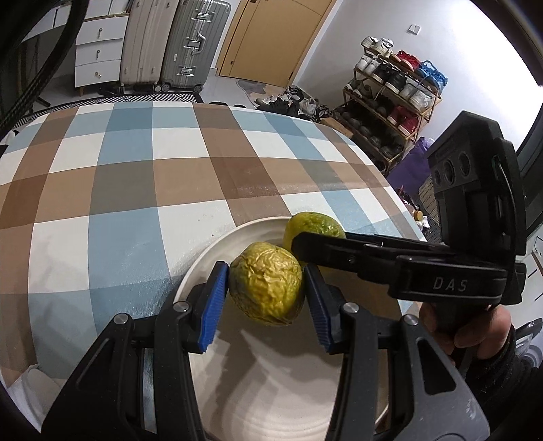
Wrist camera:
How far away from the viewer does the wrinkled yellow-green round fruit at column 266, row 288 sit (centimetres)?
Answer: about 10.0 cm
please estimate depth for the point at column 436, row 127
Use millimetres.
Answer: about 1241 mm
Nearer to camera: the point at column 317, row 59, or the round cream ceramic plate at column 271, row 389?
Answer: the round cream ceramic plate at column 271, row 389
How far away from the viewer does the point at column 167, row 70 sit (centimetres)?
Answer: about 139.2 cm
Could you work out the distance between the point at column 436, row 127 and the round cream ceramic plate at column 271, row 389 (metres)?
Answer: about 2.054 m
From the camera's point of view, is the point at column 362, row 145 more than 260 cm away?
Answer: no
